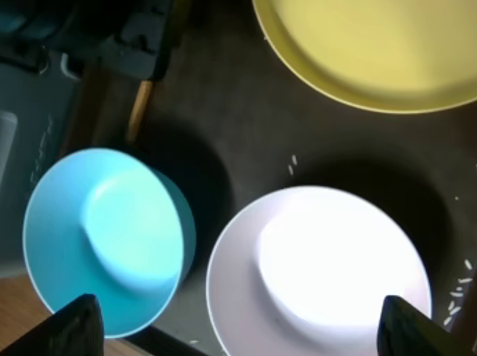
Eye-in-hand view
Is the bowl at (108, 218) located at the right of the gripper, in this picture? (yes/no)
No
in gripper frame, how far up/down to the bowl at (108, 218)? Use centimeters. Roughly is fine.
It's 10 centimeters down.
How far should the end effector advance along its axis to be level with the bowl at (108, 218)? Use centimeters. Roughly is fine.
That'd be 21 centimeters.
